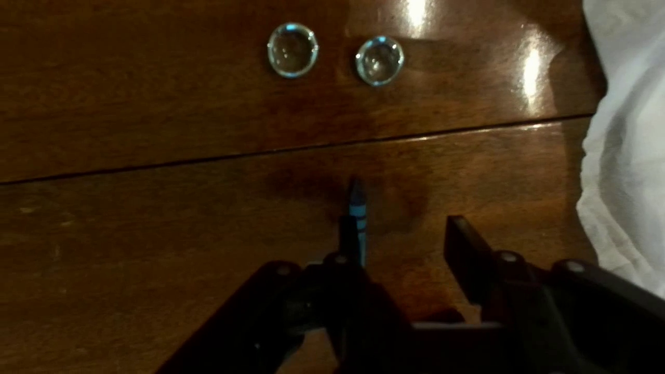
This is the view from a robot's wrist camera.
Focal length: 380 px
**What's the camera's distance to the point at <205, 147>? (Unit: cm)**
approximately 15.5 cm

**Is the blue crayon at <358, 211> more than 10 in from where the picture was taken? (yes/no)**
no

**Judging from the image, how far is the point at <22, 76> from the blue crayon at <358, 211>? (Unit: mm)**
approximately 136 mm

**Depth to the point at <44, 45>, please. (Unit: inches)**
approximately 5.3 in

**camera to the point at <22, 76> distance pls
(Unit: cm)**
approximately 13.7 cm

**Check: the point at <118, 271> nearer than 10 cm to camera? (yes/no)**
no

